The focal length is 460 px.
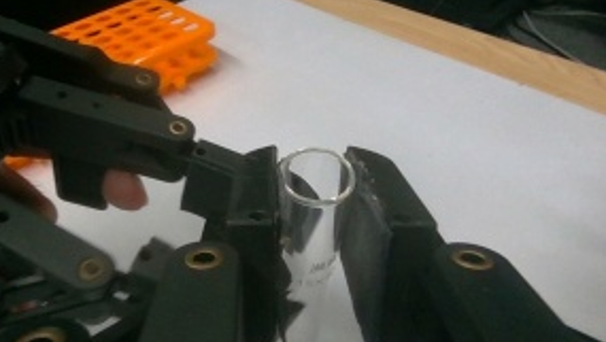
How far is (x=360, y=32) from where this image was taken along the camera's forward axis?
1.593ft

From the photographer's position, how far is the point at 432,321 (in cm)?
7.4

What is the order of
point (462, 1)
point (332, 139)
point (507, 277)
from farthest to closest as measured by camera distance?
point (462, 1), point (332, 139), point (507, 277)

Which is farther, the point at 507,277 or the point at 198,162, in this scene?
the point at 198,162

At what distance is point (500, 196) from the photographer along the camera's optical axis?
0.31 metres

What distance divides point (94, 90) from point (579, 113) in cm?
35.6

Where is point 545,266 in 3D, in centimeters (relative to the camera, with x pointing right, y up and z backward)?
(13.5, -5.3, -27.0)

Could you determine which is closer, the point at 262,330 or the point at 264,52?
the point at 262,330

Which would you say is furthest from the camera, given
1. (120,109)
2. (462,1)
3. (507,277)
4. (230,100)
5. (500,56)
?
(462,1)

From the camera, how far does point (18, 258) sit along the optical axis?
0.10 metres

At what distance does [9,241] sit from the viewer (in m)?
0.10

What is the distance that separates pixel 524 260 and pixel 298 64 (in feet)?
0.87

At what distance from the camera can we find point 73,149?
135 millimetres

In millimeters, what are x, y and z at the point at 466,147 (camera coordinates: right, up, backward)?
(118, 17, -346)

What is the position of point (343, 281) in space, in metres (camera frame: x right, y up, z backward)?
(0.022, -0.063, -0.268)

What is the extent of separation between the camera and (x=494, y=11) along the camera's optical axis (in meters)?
1.64

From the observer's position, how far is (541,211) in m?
0.30

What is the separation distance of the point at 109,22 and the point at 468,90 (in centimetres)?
34.0

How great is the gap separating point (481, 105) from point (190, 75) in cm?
26.4

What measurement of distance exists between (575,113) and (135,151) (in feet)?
1.13

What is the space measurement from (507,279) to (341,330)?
0.626 ft

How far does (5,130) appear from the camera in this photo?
0.410 feet
